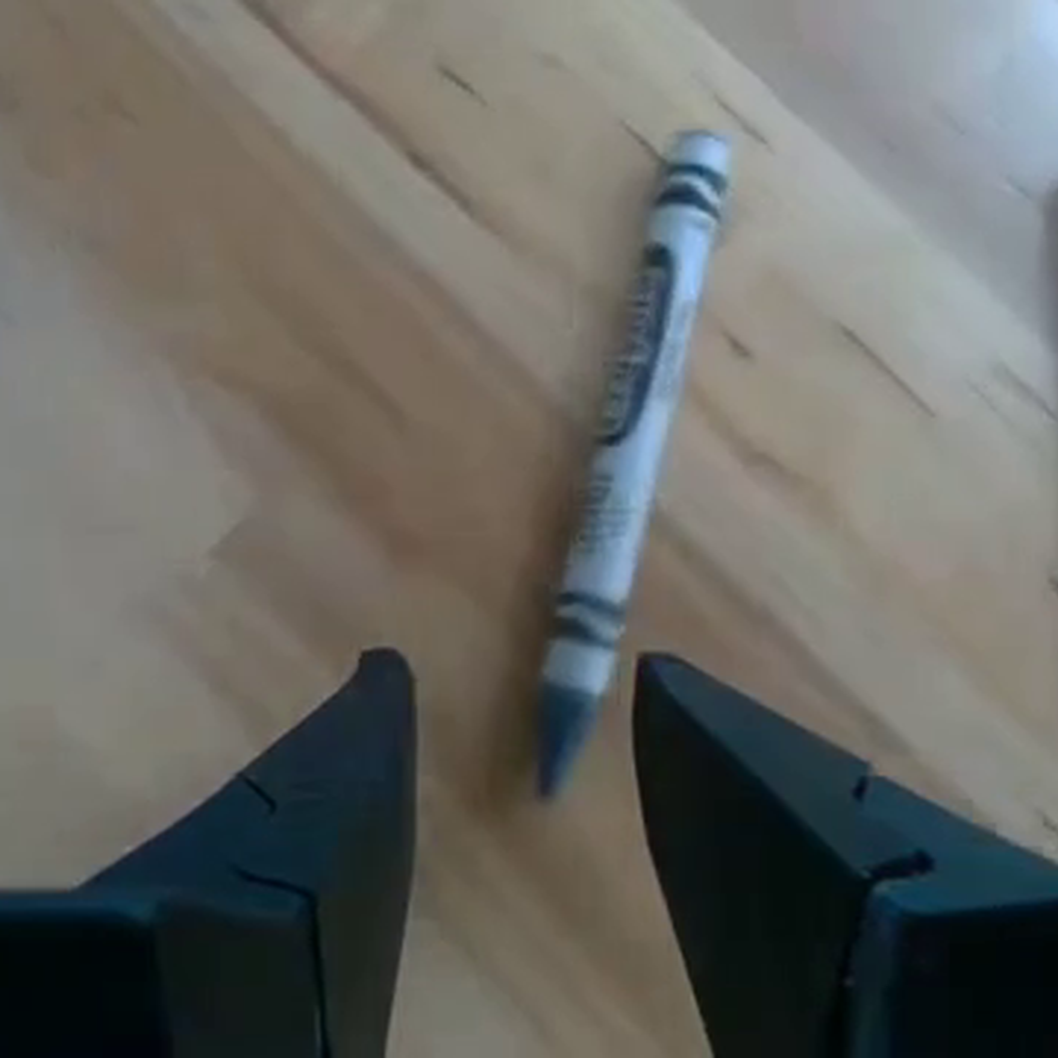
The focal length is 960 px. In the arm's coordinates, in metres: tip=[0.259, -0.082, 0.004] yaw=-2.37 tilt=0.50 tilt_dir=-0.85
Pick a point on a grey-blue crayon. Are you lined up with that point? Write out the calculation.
Grey-blue crayon: at (689, 195)
Spot straight below the gripper: (526, 686)
Gap right in the picture: about 0.022 m
Gap up in the picture: about 0.066 m
Picture right, in the arm's axes = (cos(yaw), sin(yaw)) = (cos(-2.37), sin(-2.37)) = (-0.717, -0.697)
Picture up, in the arm's axes = (-sin(yaw), cos(yaw)) = (0.697, -0.717)
Move = gap right * picture right + gap up * picture up = 0.022 * (-0.717, -0.697) + 0.066 * (0.697, -0.717) = (0.030, -0.063) m
Goal = tip + move = (0.259, -0.082) + (0.030, -0.063) = (0.289, -0.145) m
Length of the move = sqrt(0.030^2 + (-0.063)^2) = 0.070 m
Lined up (within 0.02 m)? 0.070 >= 0.02, so no
